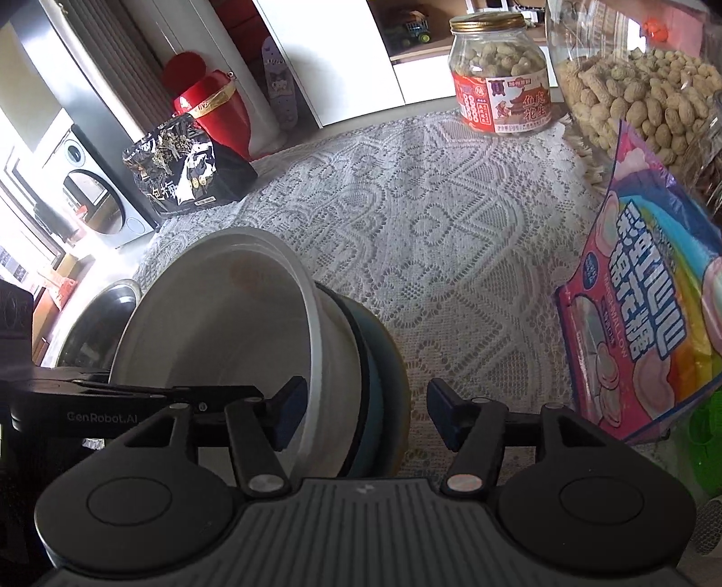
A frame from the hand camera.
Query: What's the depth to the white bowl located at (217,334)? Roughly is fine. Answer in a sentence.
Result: That's 0.17m.
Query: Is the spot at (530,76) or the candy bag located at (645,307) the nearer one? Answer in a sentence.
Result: The closer one is the candy bag located at (645,307).
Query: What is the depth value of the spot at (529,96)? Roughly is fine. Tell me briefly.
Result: About 0.29m.
